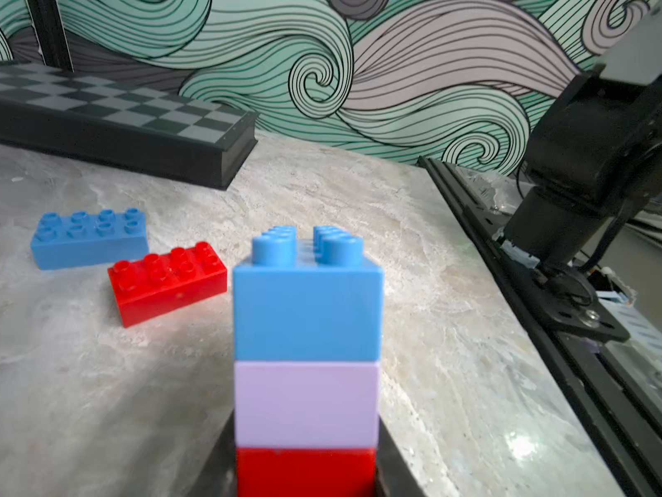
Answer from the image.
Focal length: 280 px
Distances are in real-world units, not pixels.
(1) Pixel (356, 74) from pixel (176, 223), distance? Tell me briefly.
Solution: Approximately 43.2 centimetres.
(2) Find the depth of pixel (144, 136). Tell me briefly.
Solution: It's roughly 26.6 centimetres from the lens.
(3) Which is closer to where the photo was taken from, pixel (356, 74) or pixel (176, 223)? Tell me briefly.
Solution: The closer one is pixel (176, 223).
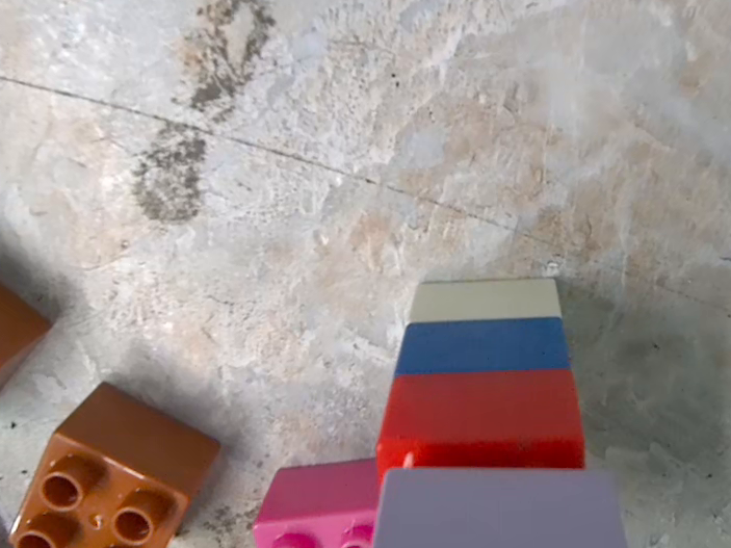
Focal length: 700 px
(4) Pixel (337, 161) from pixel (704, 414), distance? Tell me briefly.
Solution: Approximately 10.1 centimetres.
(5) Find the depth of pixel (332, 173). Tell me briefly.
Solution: It's roughly 15.3 centimetres from the lens.
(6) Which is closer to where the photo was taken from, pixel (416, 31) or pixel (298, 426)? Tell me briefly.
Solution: The closer one is pixel (416, 31).
